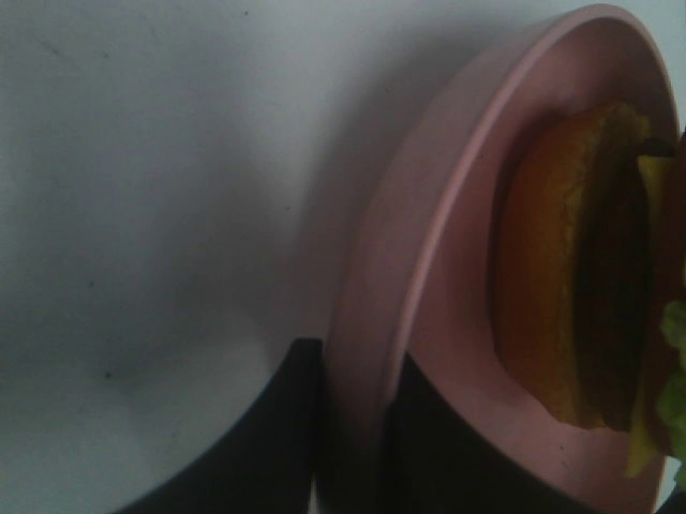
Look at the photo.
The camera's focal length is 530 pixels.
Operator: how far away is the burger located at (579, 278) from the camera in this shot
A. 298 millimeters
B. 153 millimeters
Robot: B
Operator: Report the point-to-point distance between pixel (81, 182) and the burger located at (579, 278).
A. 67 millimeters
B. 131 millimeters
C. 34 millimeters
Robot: B
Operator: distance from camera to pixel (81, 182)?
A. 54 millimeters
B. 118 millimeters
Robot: B
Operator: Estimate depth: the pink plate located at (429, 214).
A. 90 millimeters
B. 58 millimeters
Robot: A
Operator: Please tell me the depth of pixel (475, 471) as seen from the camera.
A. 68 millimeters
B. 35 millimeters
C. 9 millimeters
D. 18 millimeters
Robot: A
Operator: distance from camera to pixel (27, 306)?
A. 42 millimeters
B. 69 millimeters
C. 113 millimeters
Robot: C
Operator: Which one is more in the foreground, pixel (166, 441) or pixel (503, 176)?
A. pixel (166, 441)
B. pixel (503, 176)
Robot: A
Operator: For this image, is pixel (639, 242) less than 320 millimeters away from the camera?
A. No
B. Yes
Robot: B
